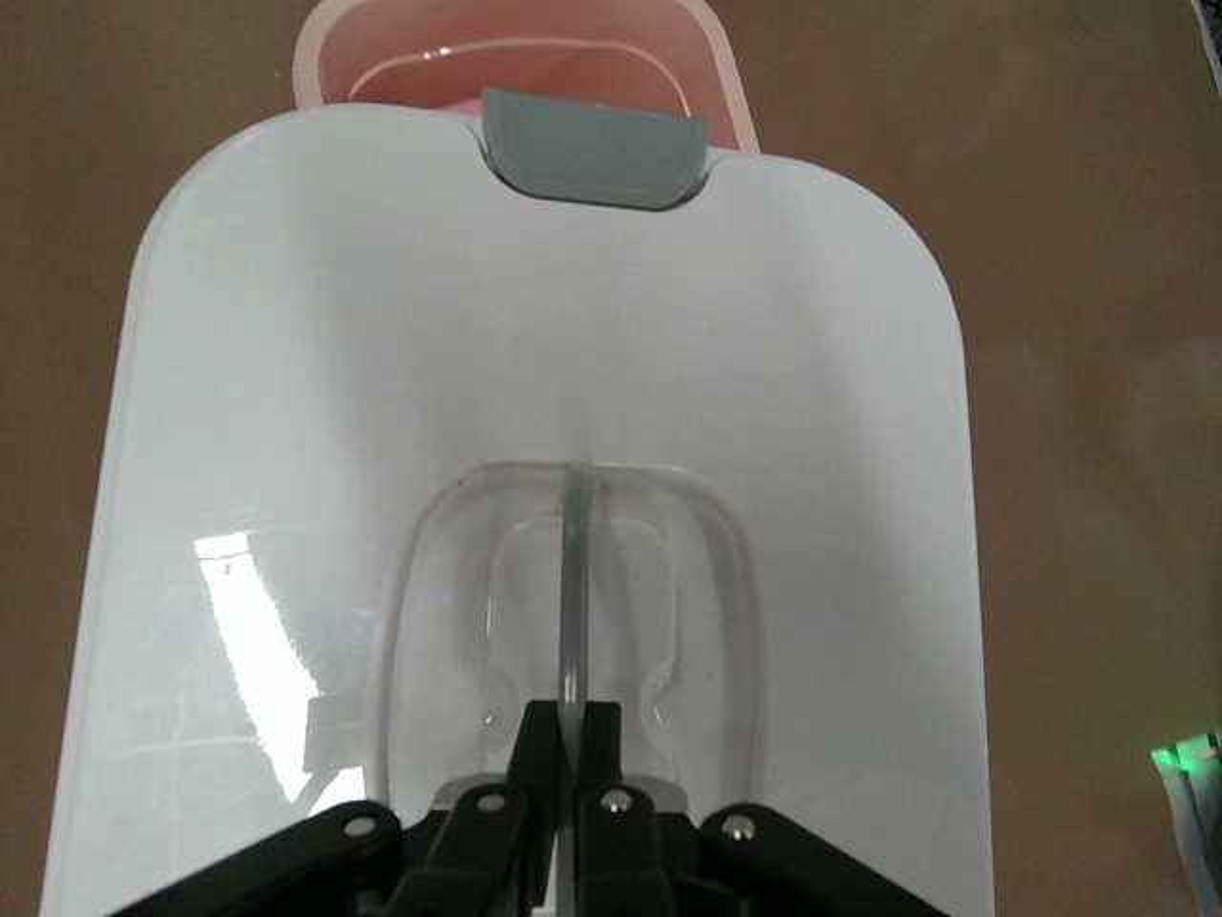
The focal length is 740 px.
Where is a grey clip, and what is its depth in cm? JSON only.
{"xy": [594, 151], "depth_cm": 20.6}
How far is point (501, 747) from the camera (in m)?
0.185
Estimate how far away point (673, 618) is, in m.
0.199
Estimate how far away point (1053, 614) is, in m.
0.547
